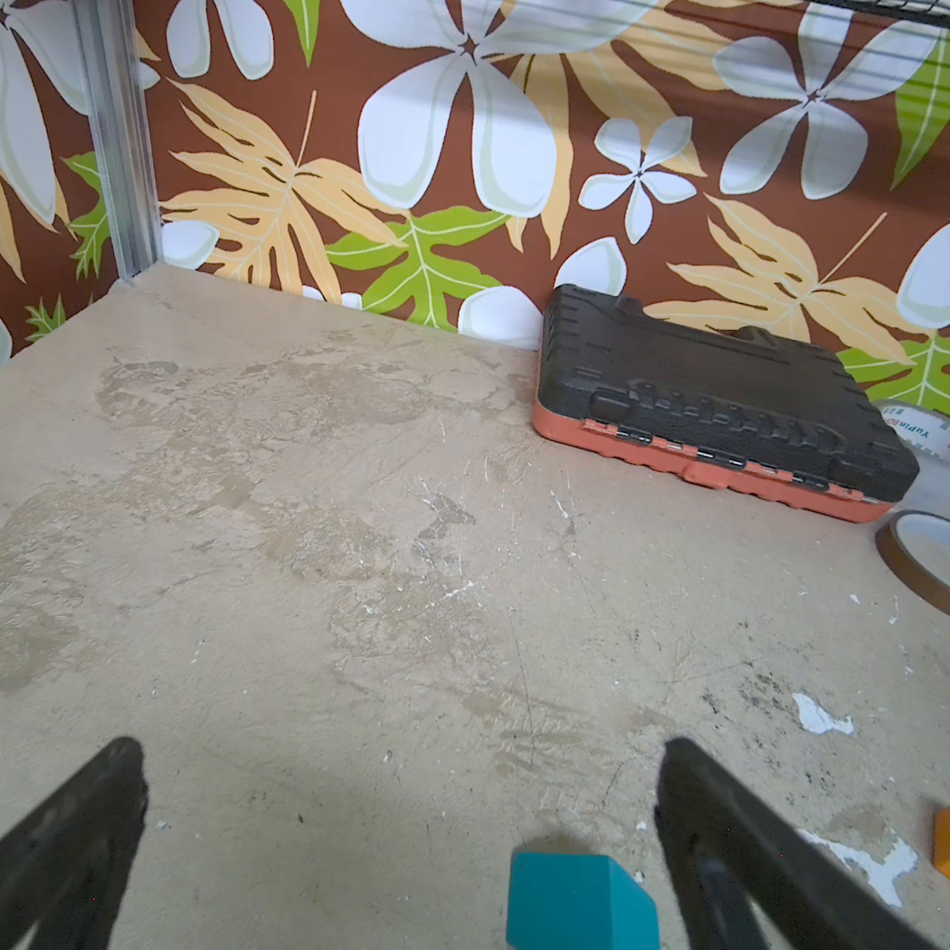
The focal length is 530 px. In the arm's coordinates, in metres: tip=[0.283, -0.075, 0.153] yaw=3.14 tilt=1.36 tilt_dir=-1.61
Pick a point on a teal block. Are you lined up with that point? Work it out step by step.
Teal block: pixel (577, 901)
Spot straight below the gripper: below the picture
Offset right in the picture ≈ 0.085 m
Offset up in the picture ≈ 0.016 m
Picture right, in the arm's axes = (cos(yaw), sin(yaw)) = (cos(3.14), sin(3.14)) = (-1.000, 0.002)
Picture up, in the arm's axes = (-sin(yaw), cos(yaw)) = (-0.002, -1.000)
Move = offset right * picture right + offset up * picture up = 0.085 * (-1.000, 0.002) + 0.016 * (-0.002, -1.000) = (-0.085, -0.016) m
Target = tip + move = (0.283, -0.075) + (-0.085, -0.016) = (0.198, -0.091) m
Distance to move = sqrt((-0.085)^2 + (-0.016)^2) = 0.086 m
Lined up (within 0.02 m)? 0.086 >= 0.02, so no
